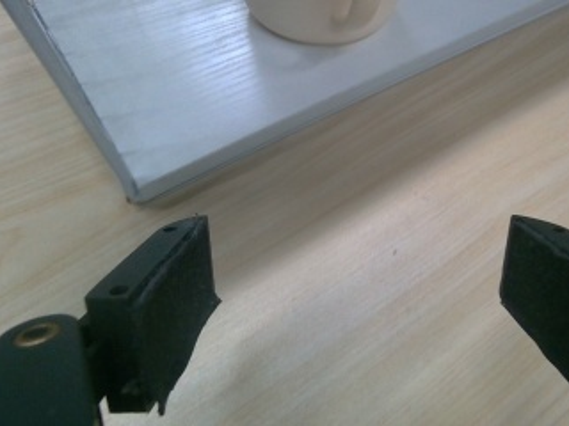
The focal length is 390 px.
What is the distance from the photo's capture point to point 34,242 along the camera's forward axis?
16.1 cm

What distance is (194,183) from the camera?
174 mm

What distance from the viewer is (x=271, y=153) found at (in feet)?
0.602

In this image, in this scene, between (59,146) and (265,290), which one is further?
(59,146)

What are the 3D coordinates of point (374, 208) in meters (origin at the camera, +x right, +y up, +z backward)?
(0.040, 0.002, -0.167)

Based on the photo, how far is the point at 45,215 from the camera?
167 mm

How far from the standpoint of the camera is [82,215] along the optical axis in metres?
0.167

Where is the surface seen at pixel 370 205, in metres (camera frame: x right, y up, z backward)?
(0.038, 0.004, -0.168)

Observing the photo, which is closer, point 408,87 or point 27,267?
point 27,267

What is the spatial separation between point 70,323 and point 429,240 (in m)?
0.133

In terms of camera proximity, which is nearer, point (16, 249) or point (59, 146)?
point (16, 249)

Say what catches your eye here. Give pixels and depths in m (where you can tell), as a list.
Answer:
- white board [208, 80]: 0.187 m
- cream mug [320, 16]
- light wooden table [440, 178]: 0.175 m

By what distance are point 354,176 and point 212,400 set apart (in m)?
0.107

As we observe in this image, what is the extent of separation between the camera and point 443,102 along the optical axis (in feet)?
0.660

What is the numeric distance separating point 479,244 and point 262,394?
0.346 feet

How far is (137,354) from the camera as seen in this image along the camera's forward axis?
0.067 metres

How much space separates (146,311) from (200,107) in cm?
12.8

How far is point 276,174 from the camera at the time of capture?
177 mm
